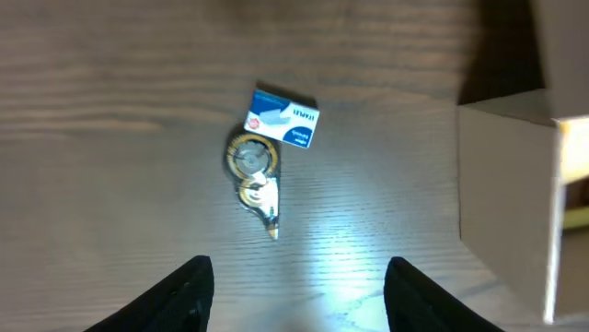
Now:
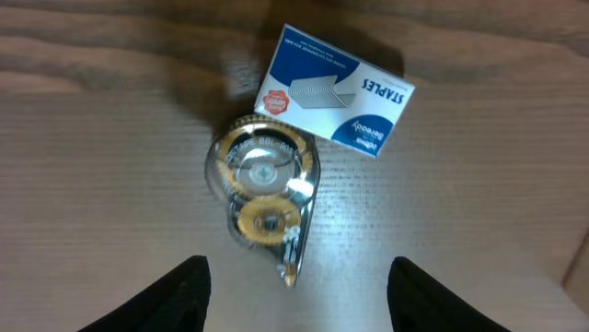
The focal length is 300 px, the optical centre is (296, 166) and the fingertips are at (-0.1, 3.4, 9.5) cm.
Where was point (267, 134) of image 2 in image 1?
[251, 140]
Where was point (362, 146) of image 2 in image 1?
[298, 142]
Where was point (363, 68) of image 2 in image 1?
[292, 104]
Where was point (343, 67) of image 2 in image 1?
[282, 105]
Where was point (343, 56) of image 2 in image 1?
[282, 100]
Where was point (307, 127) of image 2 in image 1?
[270, 135]
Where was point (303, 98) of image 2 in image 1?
[266, 120]
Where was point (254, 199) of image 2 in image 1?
[248, 176]
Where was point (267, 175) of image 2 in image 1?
[253, 162]
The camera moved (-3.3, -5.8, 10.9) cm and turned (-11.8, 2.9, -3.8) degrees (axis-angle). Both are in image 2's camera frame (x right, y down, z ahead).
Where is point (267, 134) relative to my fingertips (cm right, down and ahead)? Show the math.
In image 1: (251, 140)
Lens distortion: small
Without the rotation = (251, 140) rotated by (11.8, -2.9, 3.8) degrees = (237, 72)
Shift in y = 72 − 134 = -62 px
Pixels from centre = 72 − 166 = -94 px
Depth = (focal length × move down − pixels from centre × move ahead) / shift = (300 × (-5.8) − (-94) × 10.9) / (-62) = (-1740 − (-1024.6)) / (-62) = -715.4 / (-62) = 11.5 cm
Right of the camera = (x − centre x) × depth / focal length = (267 − 296) × 11.5 / 300 = -1.1 cm
Down from the camera = (y − centre y) × depth / focal length = (134 − 166) × 11.5 / 300 = -1.2 cm
Offset = (right, down, depth) − fingertips = (-1.1, -1.2, 11.5) − (-0.1, 3.4, 9.5) = (-1.0, -4.6, 2.0) cm
Would the fingertips close on that exact spot? no
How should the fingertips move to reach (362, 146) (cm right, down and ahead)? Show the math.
In image 1: (298, 142)
Lens distortion: small
Without the rotation = (298, 142) rotated by (11.8, -2.9, 3.8) degrees = (286, 78)
Shift in x = 286 − 362 = -76 px
Pixels from centre = 286 − 296 = -10 px
Depth = (focal length × move right − pixels from centre × move ahead) / shift = (300 × (-3.3) − (-10) × 10.9) / (-76) = (-990 − (-109)) / (-76) = -881 / (-76) = 11.6 cm
Right of the camera = (x − centre x) × depth / focal length = (362 − 296) × 11.6 / 300 = 2.6 cm
Down from the camera = (y − centre y) × depth / focal length = (146 − 166) × 11.6 / 300 = -0.8 cm
Offset = (right, down, depth) − fingertips = (2.6, -0.8, 11.6) − (-0.1, 3.4, 9.5) = (2.7, -4.2, 2.1) cm
Would the fingertips close on that exact spot? no
